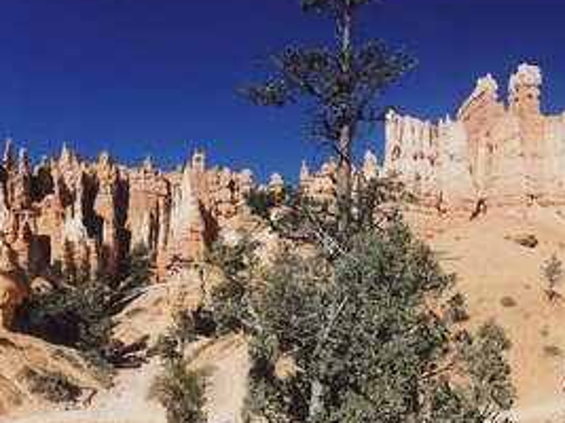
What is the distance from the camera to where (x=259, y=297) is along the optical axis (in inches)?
589

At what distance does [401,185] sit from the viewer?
514 inches

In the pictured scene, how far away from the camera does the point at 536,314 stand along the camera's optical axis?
41.3 m

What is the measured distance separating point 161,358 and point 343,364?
141 feet

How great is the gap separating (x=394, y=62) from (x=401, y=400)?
20.5ft

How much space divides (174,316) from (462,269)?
23.2 metres

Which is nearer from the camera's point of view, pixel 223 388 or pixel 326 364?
pixel 326 364

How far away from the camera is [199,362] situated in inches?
1985

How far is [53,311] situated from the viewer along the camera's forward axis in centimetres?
5497

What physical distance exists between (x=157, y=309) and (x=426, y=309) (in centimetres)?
5229

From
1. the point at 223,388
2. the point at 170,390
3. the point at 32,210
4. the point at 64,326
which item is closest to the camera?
the point at 170,390

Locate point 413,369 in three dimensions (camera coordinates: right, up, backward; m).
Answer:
(2.36, -2.83, -12.95)

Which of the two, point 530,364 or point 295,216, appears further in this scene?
point 530,364

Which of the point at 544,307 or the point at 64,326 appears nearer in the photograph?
the point at 544,307

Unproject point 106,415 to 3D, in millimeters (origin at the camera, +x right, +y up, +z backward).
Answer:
(-9640, -11224, -39780)

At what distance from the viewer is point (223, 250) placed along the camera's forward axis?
13983mm

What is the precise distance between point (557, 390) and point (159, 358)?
31.3 m

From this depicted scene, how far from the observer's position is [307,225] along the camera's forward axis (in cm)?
1375

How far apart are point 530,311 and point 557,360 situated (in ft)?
18.8

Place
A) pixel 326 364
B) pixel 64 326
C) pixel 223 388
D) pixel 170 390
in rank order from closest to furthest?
pixel 326 364 → pixel 170 390 → pixel 223 388 → pixel 64 326

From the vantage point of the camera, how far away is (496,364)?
16154 mm

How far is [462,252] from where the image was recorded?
197 feet

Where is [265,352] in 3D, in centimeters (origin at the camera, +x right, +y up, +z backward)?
(-31, -265, -1360)
